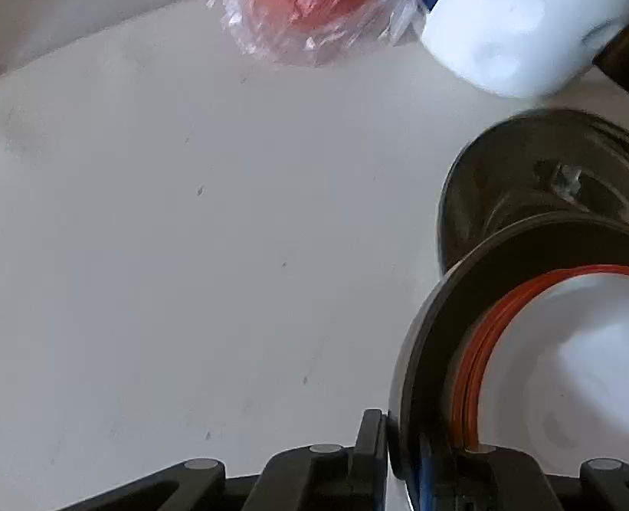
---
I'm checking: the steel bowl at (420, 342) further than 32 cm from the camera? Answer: No.
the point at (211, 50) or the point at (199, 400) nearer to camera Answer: The point at (199, 400) is nearer the lens.
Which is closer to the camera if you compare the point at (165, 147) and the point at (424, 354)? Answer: The point at (424, 354).
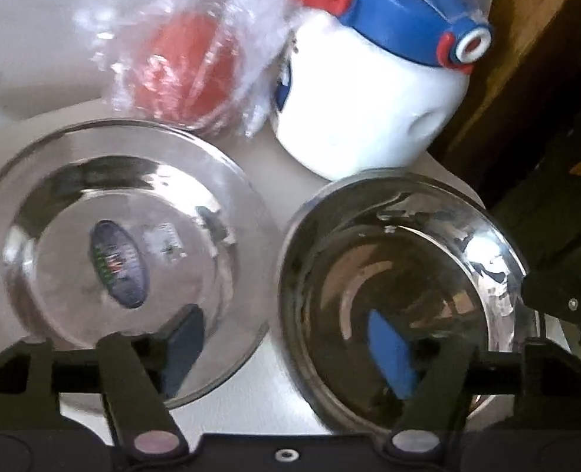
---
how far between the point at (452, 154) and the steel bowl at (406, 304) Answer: About 16.0 cm apart.
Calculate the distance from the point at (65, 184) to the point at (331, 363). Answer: About 16.8 cm.
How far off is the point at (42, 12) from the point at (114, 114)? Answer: I'd say 8.6 cm.
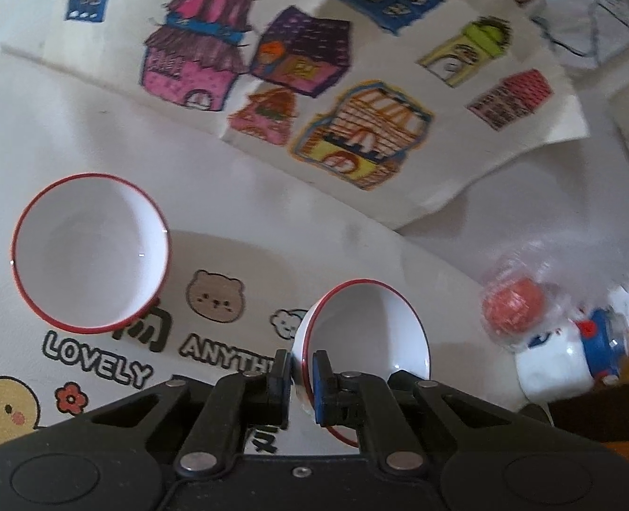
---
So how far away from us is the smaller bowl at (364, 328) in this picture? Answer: Close to 19.3 cm.
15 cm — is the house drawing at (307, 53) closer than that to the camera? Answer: No.
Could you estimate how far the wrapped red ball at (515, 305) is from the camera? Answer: 34.1 cm, roughly.
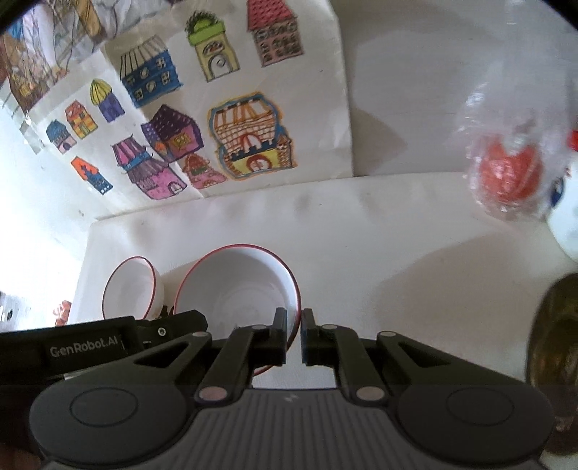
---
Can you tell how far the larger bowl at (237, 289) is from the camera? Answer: It's roughly 17.2 cm from the lens.
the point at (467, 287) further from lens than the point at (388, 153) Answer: No.
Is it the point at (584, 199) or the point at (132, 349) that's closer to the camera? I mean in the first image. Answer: The point at (132, 349) is nearer the lens.
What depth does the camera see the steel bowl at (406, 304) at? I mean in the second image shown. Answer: Looks like 24.2 cm.
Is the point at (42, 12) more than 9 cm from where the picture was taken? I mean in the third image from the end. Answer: Yes.
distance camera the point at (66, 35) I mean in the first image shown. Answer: 25.3 cm, roughly.
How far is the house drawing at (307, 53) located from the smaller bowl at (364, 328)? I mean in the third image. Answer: approx 17.7 cm
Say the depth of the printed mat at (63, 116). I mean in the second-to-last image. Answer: About 19.8 cm.
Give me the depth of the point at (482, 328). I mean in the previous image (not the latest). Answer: Somewhere near 37.4 cm.
